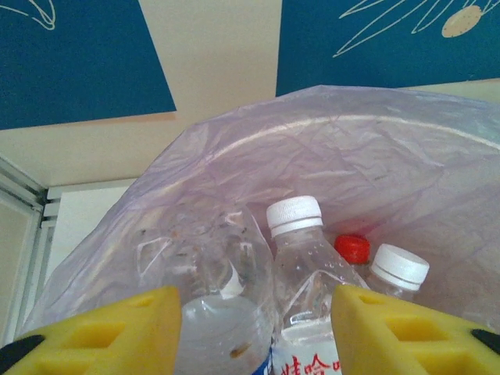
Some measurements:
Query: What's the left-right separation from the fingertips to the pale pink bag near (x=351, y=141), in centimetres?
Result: right by 5.3 centimetres
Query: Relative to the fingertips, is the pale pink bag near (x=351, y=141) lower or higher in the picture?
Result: higher
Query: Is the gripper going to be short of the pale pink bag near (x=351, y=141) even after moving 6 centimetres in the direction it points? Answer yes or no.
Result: yes
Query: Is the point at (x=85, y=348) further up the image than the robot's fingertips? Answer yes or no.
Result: no
